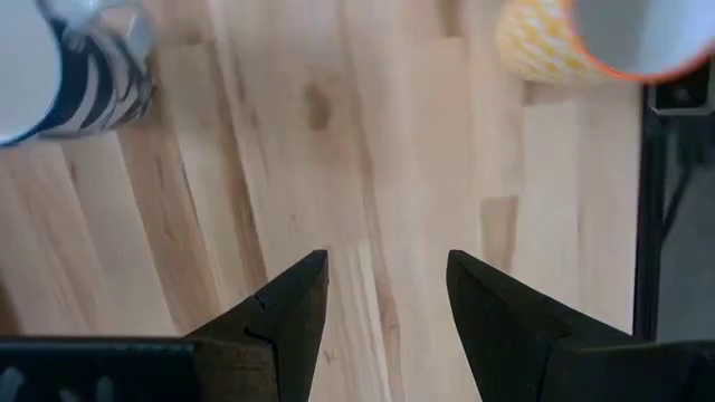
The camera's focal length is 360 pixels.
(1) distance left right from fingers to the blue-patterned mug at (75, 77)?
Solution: 15 cm left
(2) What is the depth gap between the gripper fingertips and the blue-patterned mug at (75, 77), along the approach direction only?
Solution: approximately 8 cm
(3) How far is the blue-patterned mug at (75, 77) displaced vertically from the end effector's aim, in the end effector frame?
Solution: 5 cm up
